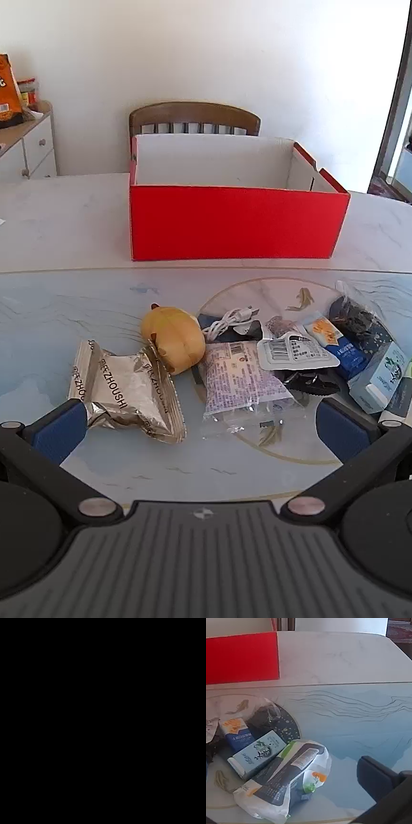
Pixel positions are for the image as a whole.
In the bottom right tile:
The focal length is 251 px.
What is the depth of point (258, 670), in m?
0.51
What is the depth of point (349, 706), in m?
0.45
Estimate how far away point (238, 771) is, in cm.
29.8
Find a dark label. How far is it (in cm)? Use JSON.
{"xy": [285, 779], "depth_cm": 24.9}
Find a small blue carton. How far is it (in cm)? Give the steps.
Location: (260, 754)
Edge pixels: (250, 744), (266, 765)
Span in pixels = √((266 - 250)² + (765 - 744)²) = 26 px
True span ≈ 3.4 cm
Depth = focal length · true span / span in pixels = 251 · 3.4 / 26 = 32.8 cm
